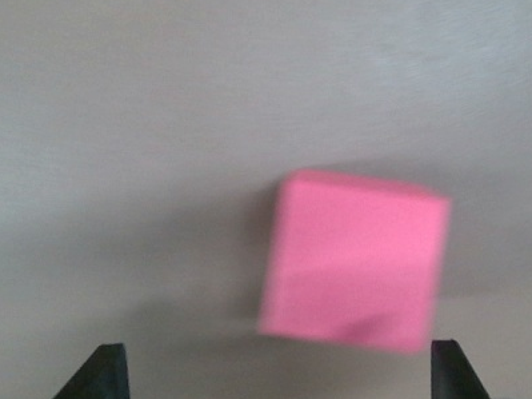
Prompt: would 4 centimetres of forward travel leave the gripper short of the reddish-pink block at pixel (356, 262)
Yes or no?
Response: No.

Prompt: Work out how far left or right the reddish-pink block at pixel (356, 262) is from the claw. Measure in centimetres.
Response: Right 2.6 centimetres.

